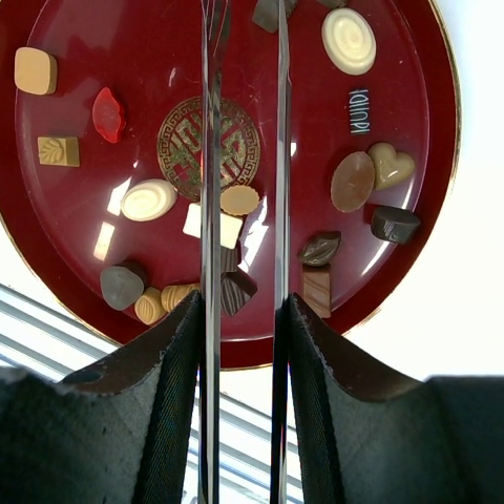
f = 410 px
> How far would my fingertips travel in a straight line to get to the plate at <134, 47>, in centimeters? Round it.
20
